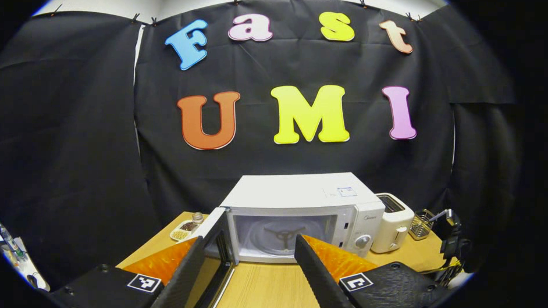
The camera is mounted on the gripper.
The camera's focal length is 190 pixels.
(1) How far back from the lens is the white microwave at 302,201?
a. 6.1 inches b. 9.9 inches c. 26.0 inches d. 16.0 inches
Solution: d.
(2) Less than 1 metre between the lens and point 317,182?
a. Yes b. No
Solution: a.
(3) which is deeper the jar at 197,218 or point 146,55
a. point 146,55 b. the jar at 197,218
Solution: a.
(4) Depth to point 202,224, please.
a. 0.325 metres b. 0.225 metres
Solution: a.
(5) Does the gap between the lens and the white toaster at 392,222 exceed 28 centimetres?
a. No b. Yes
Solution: b.
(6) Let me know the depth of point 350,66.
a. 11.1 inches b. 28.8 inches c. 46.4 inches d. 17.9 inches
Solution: b.
